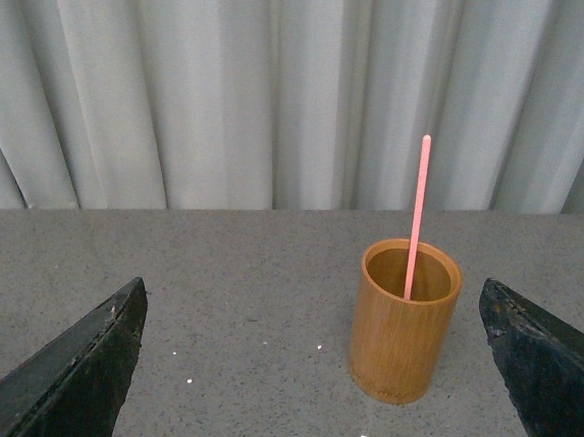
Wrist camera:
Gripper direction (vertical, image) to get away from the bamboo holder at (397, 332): up.
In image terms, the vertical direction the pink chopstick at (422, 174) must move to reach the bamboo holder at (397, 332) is down.
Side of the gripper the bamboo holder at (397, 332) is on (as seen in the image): right
